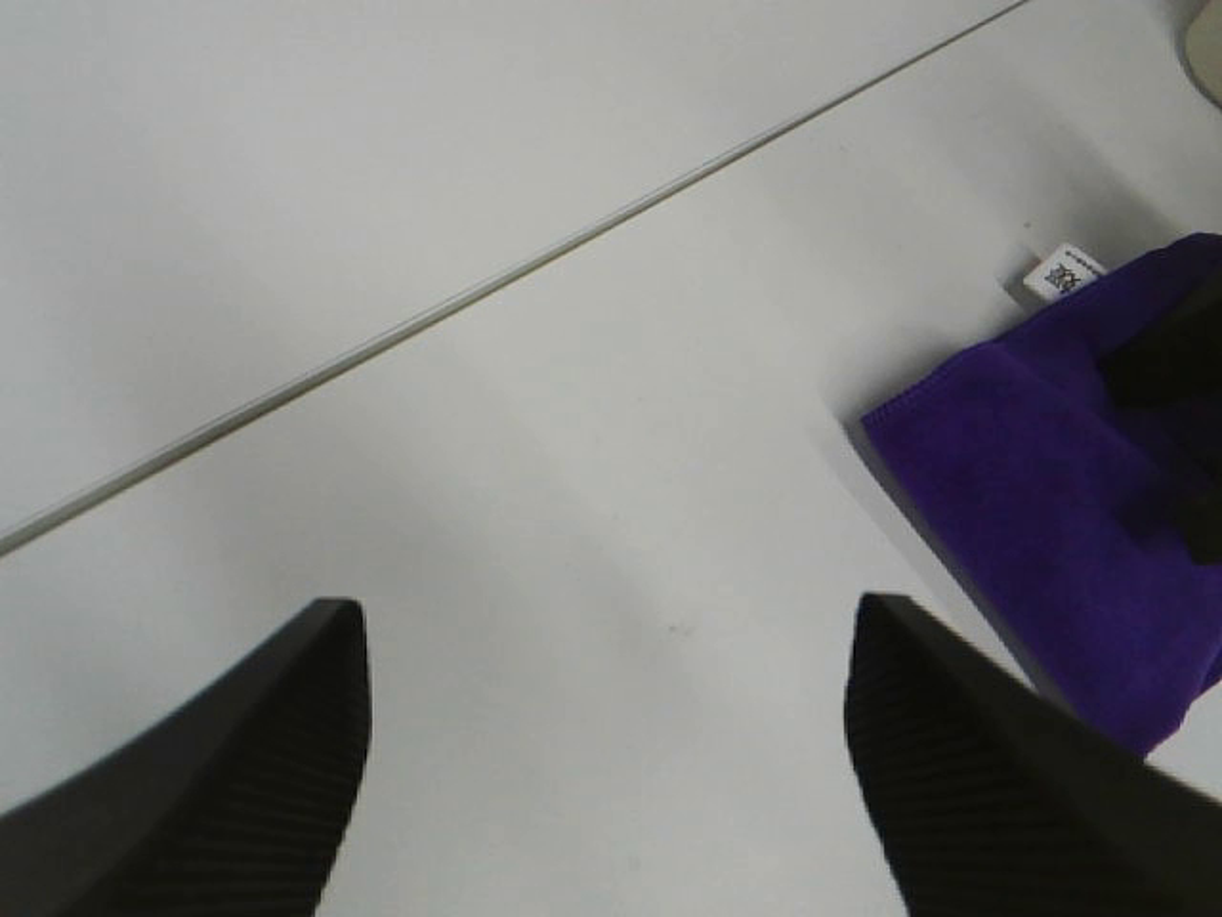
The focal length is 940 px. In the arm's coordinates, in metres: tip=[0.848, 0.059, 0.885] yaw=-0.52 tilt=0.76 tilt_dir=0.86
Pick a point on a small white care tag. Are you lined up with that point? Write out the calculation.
Small white care tag: pixel (1062, 274)
Where the gripper would land, going straight down: (493, 734)
Gap right in the image ≈ 0.223 m
Gap up in the image ≈ 0.183 m
Image right, in the arm's axes = (cos(yaw), sin(yaw)) = (cos(-0.52), sin(-0.52)) = (0.868, -0.497)
Image up, in the arm's axes = (-sin(yaw), cos(yaw)) = (0.497, 0.868)
Move = gap right × image right + gap up × image up = 0.223 × (0.868, -0.497) + 0.183 × (0.497, 0.868) = (0.285, 0.048) m
New position = tip + move = (0.848, 0.059) + (0.285, 0.048) = (1.133, 0.107) m
Length of the move = √(0.285² + 0.048²) = 0.289 m
Lined up (within 0.02 m)? 0.289 ≥ 0.02, so no
